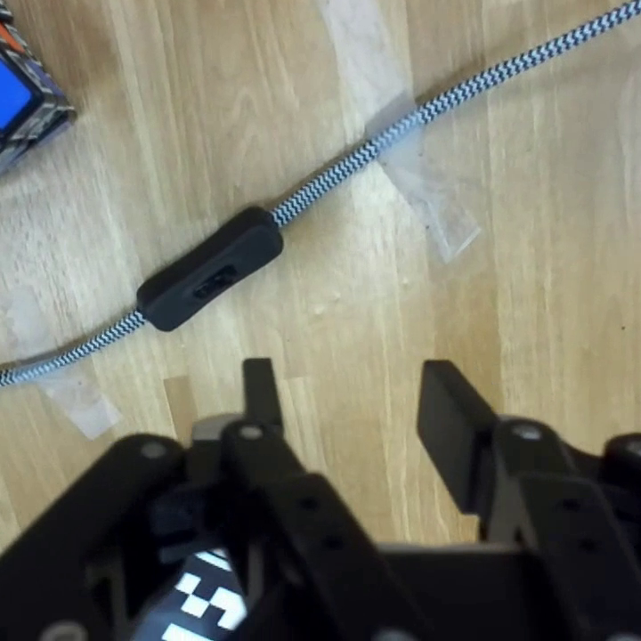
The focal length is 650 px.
### Looking at the picture, what's the actual width of the black inline switch @ [240, 247]? I need it in m.
I'd estimate 0.019 metres.

